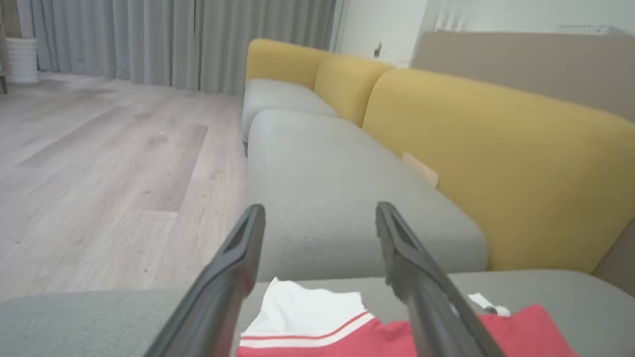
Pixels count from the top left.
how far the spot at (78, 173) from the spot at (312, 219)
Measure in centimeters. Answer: The distance of the spot at (78, 173) from the spot at (312, 219) is about 123.6 centimeters.
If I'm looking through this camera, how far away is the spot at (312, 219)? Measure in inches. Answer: The depth of the spot at (312, 219) is 24.3 inches.
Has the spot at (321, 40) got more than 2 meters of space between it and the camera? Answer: Yep
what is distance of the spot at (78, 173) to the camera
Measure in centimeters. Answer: The range from the camera to the spot at (78, 173) is 125.2 centimeters.
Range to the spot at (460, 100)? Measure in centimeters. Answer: The spot at (460, 100) has a depth from the camera of 95.8 centimeters.
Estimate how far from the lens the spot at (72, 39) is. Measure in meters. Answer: The spot at (72, 39) lies at roughly 2.893 meters from the camera.
